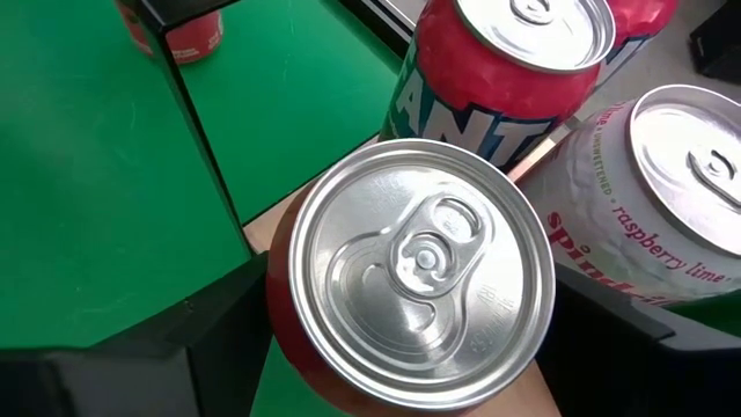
tool tip to the red can at <418, 272> - 1.5 inches.
